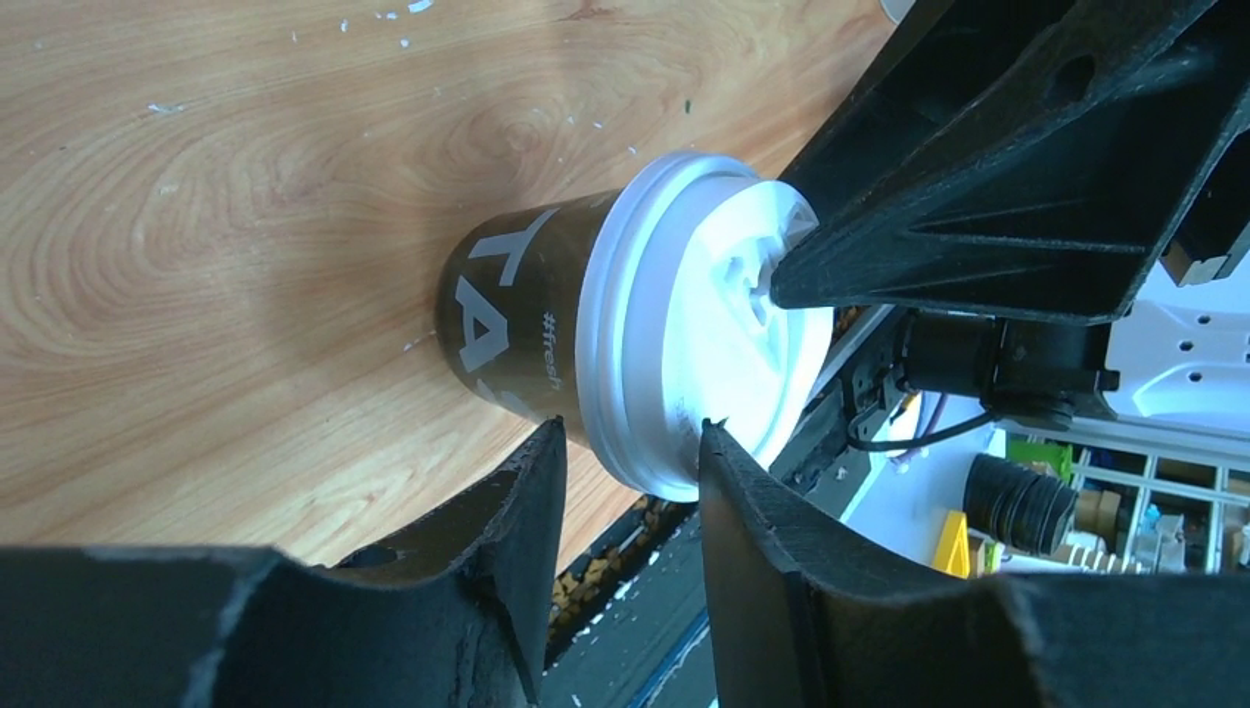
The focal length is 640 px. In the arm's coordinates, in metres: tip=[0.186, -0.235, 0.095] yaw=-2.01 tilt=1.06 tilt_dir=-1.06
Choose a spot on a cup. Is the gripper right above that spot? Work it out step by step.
Cup: at (613, 328)
Where the gripper would land: (630, 434)
Gap right in the picture ~ -0.012 m
Gap up in the picture ~ 0.025 m
Picture right, in the arm's axes = (cos(yaw), sin(yaw)) = (cos(-2.01), sin(-2.01)) = (-0.425, -0.905)
Picture up, in the arm's axes = (-sin(yaw), cos(yaw)) = (0.905, -0.425)
Move = gap right * picture right + gap up * picture up = -0.012 * (-0.425, -0.905) + 0.025 * (0.905, -0.425) = (0.028, 0.000) m
Goal = tip + move = (0.186, -0.235) + (0.028, 0.000) = (0.214, -0.235) m
Distance to move = sqrt(0.028**2 + 0.000**2) = 0.028 m
Lined up (within 0.02 m)? 0.028 >= 0.02, so no
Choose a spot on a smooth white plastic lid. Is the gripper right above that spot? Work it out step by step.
Smooth white plastic lid: at (696, 353)
Where the gripper would land: (630, 434)
Gap right in the picture ~ 0.005 m
Gap up in the picture ~ 0.020 m
Picture right, in the arm's axes = (cos(yaw), sin(yaw)) = (cos(-2.01), sin(-2.01)) = (-0.425, -0.905)
Picture up, in the arm's axes = (-sin(yaw), cos(yaw)) = (0.905, -0.425)
Move = gap right * picture right + gap up * picture up = 0.005 * (-0.425, -0.905) + 0.020 * (0.905, -0.425) = (0.016, -0.013) m
Goal = tip + move = (0.186, -0.235) + (0.016, -0.013) = (0.202, -0.248) m
Distance to move = sqrt(0.016**2 + (-0.013)**2) = 0.021 m
Lined up (within 0.02 m)? 0.021 >= 0.02, so no
